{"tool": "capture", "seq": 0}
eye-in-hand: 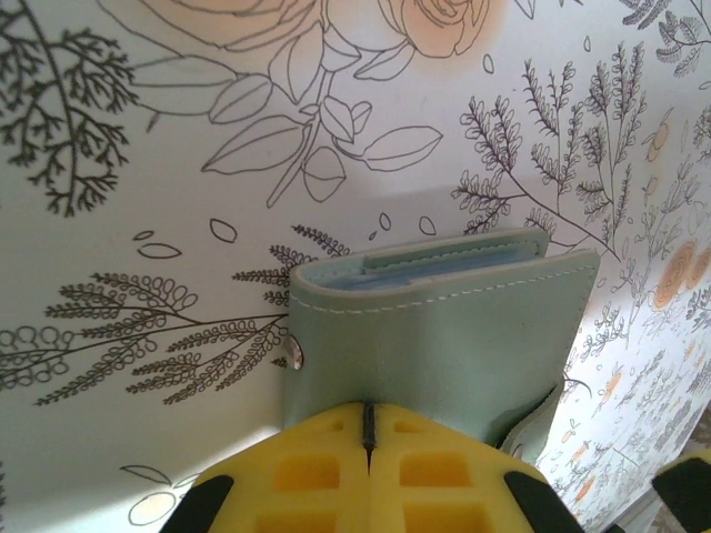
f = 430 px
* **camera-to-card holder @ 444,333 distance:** 3.4 inches
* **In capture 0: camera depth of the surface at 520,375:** 4.2 inches
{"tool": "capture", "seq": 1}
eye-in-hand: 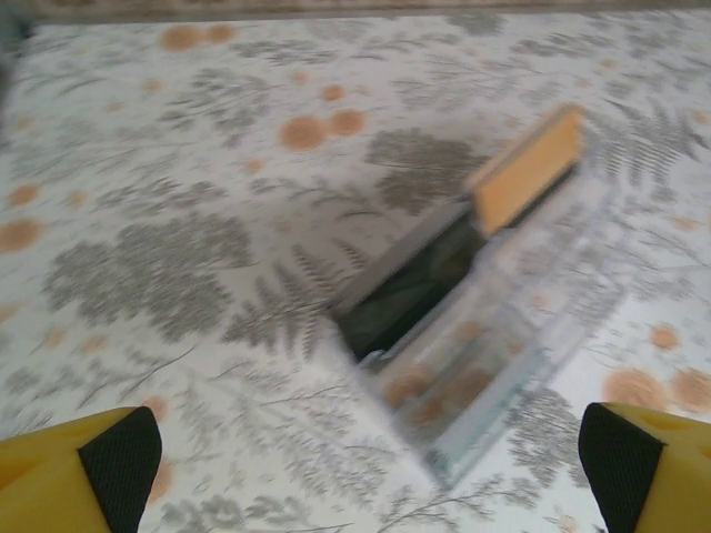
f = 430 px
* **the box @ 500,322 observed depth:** 12.2 inches
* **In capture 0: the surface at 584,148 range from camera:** 5.0 inches
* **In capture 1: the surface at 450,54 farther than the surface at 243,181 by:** 2.5 inches
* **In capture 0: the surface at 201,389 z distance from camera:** 3.2 inches
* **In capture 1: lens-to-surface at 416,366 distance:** 11.6 inches
